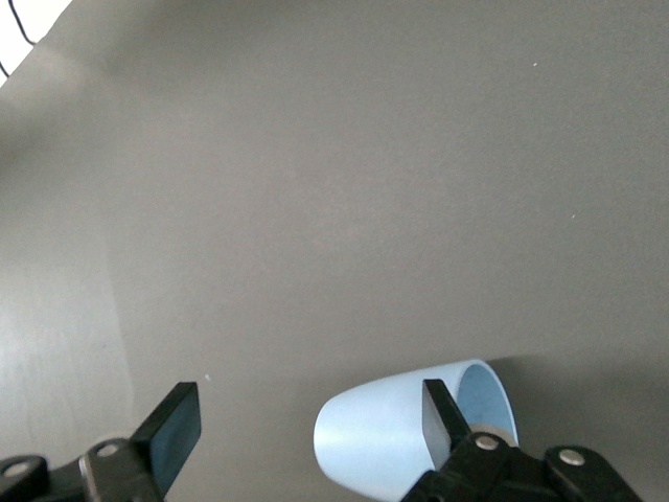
do i go right to grab the cup at (393, 433)? (Y/N) Y
How much further along its pointing direction must the tool tip go to reach the level of the cup at (393, 433), in inches? 0.5
wrist camera vertical offset from the gripper's centerline to the cup at (393, 433)
Report lengths in inches. Use signs: + is up. -0.7
